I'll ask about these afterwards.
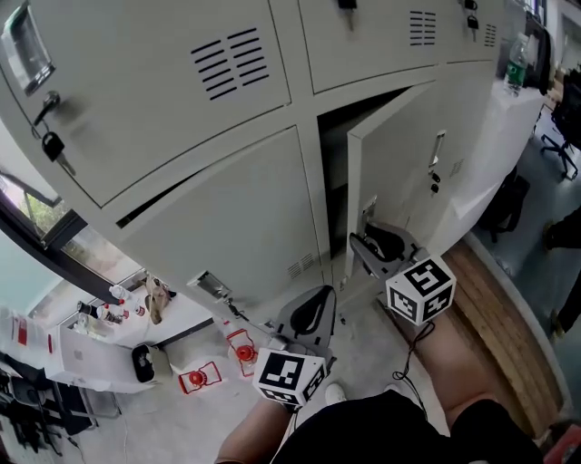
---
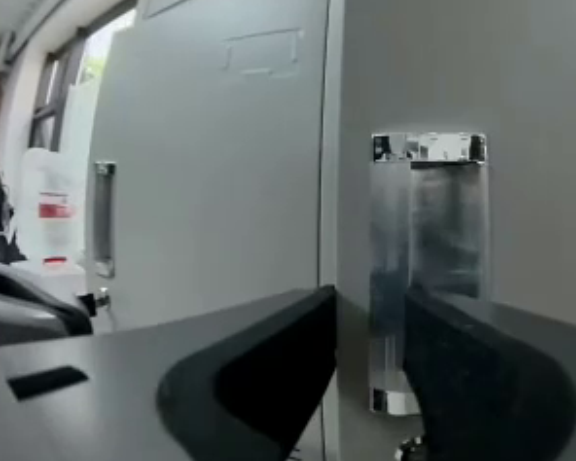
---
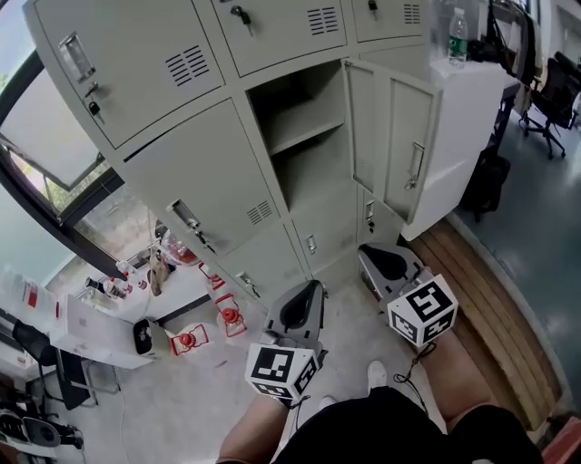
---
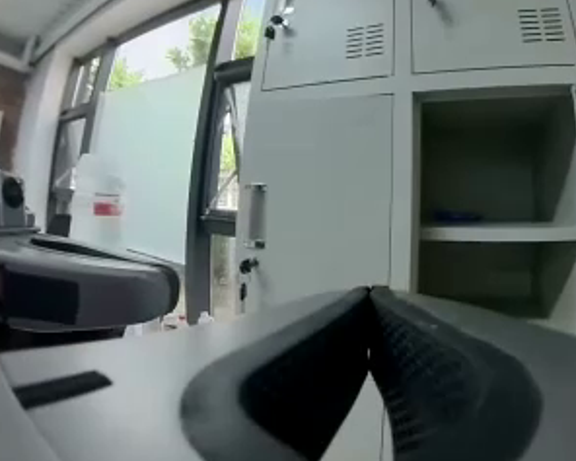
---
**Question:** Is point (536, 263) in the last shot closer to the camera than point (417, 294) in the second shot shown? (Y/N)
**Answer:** N

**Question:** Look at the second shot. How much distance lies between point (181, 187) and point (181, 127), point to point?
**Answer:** around 2 inches

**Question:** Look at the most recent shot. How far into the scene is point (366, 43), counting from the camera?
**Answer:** around 16 inches

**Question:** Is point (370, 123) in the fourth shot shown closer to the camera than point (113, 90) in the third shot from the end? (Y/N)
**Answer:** N

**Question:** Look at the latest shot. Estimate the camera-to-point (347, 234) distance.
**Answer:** around 17 inches

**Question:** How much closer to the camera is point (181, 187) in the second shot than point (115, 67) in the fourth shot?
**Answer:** 84 inches

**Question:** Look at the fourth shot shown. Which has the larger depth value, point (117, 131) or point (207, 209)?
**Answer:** point (117, 131)

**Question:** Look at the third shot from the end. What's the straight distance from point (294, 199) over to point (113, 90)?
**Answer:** around 9 inches

